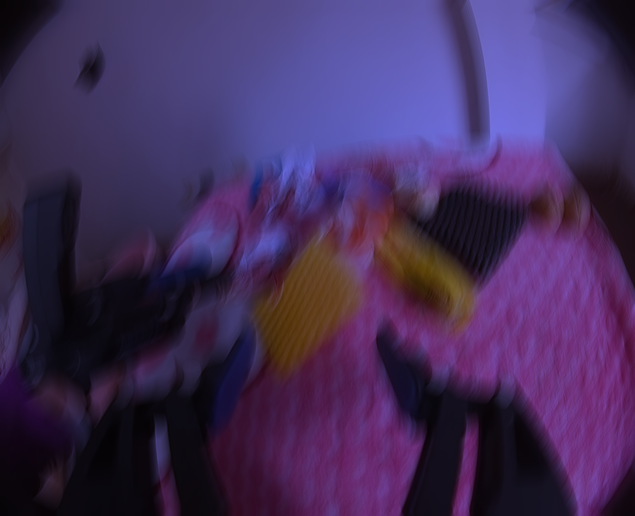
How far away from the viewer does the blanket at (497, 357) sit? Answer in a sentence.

The blanket at (497, 357) has a depth from the camera of 0.108 m.

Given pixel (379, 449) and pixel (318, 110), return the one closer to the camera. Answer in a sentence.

Between pixel (318, 110) and pixel (379, 449), the nearer to the camera turns out to be pixel (379, 449).

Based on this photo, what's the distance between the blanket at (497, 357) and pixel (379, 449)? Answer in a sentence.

Measured point to point, the blanket at (497, 357) and pixel (379, 449) are 0.085 m apart.

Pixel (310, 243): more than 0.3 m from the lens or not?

nope

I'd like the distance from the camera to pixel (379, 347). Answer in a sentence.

Pixel (379, 347) lies at roughly 0.106 m from the camera.

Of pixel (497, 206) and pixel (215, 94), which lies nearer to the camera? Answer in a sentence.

When pixel (497, 206) and pixel (215, 94) are compared by distance to the camera, the closer is pixel (497, 206).

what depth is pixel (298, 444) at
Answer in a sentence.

From the viewpoint of this photo, pixel (298, 444) is 0.116 m away.

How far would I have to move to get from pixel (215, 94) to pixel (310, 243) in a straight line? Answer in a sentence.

The 3D distance between pixel (215, 94) and pixel (310, 243) comes to 0.938 m.

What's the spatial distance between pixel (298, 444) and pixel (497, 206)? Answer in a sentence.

distance from pixel (298, 444) to pixel (497, 206) is roughly 0.225 m

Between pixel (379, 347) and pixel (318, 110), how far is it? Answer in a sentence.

Pixel (318, 110) and pixel (379, 347) sit about 0.880 m from each other.

